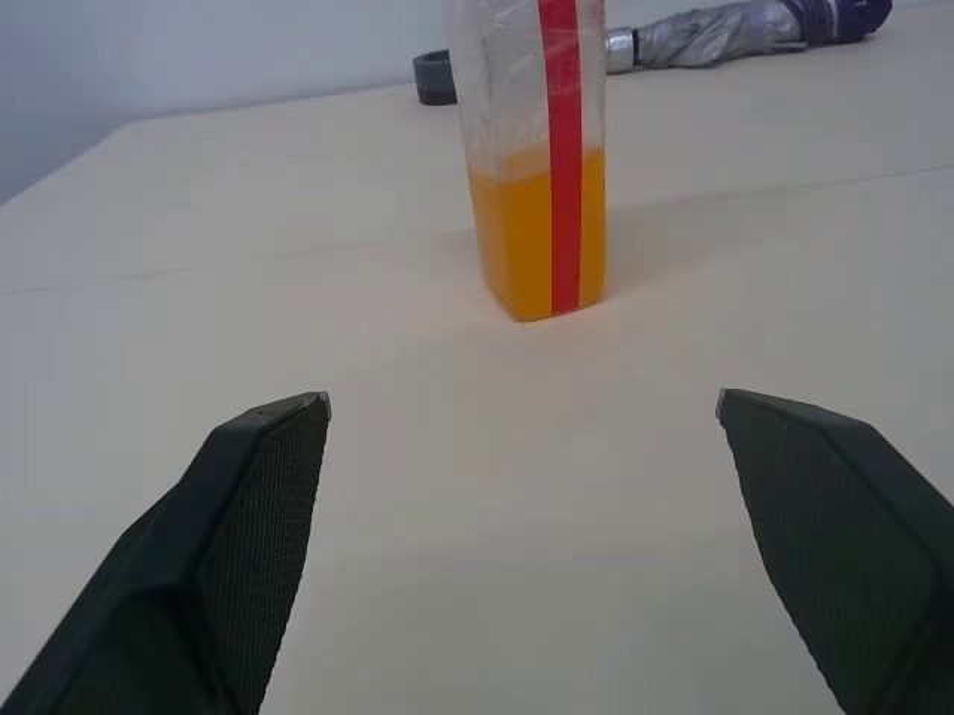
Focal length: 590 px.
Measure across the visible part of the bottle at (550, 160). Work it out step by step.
Physical size: about 5.1 cm
Edge pixels: (467, 160), (604, 160)
Size in the image = 604 - 467 = 137 px
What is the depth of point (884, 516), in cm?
6.3
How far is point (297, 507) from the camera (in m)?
0.085
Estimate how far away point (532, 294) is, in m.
0.230
